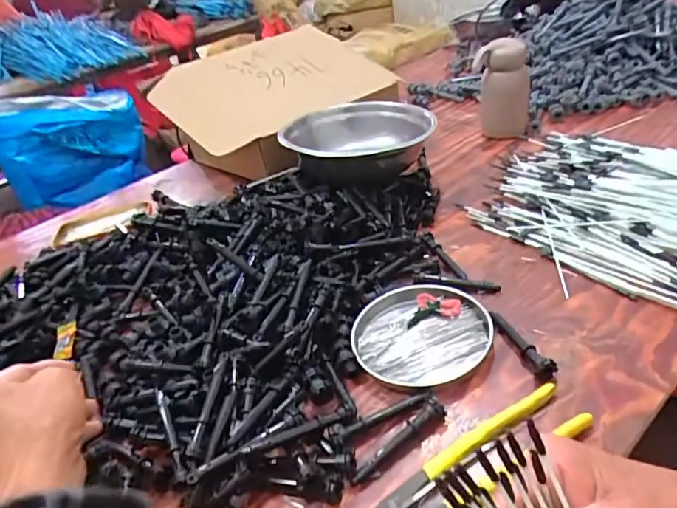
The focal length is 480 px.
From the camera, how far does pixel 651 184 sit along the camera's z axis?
53.4cm

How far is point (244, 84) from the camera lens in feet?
2.95

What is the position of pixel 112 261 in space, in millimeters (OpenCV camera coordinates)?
(-293, 11, 652)

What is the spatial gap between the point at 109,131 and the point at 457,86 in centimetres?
125.2

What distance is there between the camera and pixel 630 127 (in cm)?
71.5

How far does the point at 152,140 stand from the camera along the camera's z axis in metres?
2.67

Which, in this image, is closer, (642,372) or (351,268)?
(642,372)

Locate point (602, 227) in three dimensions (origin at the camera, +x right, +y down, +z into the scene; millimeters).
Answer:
(292, -29, 512)

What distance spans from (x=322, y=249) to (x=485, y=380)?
242 millimetres

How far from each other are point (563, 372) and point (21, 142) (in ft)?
5.75

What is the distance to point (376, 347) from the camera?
46.7 centimetres

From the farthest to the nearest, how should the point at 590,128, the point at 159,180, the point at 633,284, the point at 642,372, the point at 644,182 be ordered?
the point at 159,180, the point at 590,128, the point at 644,182, the point at 633,284, the point at 642,372

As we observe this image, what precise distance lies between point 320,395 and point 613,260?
33.6 cm

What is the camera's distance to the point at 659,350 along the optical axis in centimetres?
40.6

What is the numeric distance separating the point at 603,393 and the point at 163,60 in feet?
6.96

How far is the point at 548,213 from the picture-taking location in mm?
560

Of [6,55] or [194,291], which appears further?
[6,55]

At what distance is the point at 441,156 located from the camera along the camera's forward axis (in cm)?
79.3

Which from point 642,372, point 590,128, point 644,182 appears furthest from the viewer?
point 590,128

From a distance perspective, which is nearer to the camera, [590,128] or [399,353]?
[399,353]

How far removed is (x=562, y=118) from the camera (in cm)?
80.1

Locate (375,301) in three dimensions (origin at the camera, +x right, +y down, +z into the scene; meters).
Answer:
(0.040, 0.051, 0.507)

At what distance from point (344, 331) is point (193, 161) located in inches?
25.45
